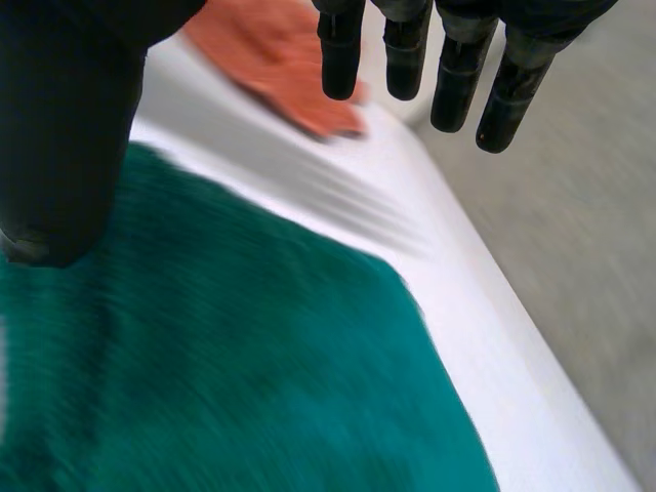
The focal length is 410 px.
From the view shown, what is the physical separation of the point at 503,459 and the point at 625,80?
636 mm

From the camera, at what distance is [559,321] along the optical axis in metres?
0.621

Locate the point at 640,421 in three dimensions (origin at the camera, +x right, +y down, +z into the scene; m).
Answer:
(0.416, 0.236, 0.528)

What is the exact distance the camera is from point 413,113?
890 millimetres

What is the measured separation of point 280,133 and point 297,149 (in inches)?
0.85

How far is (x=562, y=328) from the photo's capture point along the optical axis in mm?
616

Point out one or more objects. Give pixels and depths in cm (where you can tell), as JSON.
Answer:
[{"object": "green cloth", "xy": [256, 379]}, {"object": "orange cloth", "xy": [277, 62], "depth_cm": 41.7}]

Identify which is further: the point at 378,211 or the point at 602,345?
the point at 602,345

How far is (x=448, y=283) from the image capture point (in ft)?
1.497

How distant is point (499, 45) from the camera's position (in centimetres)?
81.1

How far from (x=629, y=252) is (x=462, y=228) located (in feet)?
0.773

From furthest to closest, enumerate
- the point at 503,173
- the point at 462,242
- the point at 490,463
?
the point at 503,173, the point at 462,242, the point at 490,463

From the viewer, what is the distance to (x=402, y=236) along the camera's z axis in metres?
0.443

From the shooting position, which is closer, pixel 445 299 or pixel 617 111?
pixel 445 299

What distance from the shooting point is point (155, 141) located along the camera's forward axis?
25.5 cm

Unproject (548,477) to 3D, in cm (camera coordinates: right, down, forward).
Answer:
(19.2, 20.1, 34.3)

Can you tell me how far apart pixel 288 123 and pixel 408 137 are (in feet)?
1.580

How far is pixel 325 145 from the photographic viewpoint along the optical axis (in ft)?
1.454
